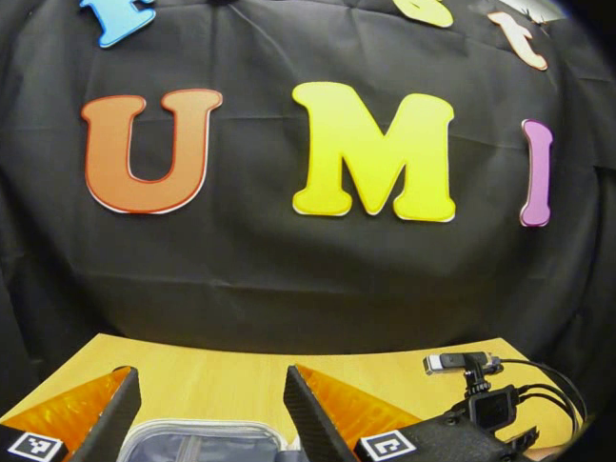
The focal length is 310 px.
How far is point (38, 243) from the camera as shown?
0.464 m

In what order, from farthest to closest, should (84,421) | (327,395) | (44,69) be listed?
(44,69) > (327,395) > (84,421)

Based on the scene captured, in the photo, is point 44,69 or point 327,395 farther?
point 44,69

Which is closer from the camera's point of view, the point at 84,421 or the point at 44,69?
the point at 84,421

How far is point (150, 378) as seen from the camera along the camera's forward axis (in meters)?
0.431

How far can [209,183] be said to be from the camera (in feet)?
1.705

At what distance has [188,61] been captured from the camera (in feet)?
1.544

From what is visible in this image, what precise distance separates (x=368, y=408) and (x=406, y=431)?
2.8 cm

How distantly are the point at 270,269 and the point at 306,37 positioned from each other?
1.707ft

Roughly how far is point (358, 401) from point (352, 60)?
0.593m

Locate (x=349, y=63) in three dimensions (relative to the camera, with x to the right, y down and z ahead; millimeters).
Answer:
(105, -356, 494)

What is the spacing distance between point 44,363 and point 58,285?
0.877 ft

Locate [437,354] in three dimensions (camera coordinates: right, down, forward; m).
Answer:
(0.326, 0.312, 0.612)

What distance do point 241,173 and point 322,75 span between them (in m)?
0.263

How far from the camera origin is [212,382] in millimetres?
464

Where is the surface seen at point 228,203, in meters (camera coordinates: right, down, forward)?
(-0.143, -0.057, 0.528)

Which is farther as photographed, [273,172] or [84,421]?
[273,172]

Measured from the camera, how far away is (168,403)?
0.378 meters

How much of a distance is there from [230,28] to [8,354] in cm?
98.5

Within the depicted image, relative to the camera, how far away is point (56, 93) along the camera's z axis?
419 millimetres

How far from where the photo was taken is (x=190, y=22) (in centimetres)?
45.2

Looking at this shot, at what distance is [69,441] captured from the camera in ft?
0.156

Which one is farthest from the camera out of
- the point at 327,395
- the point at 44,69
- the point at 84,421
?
the point at 44,69
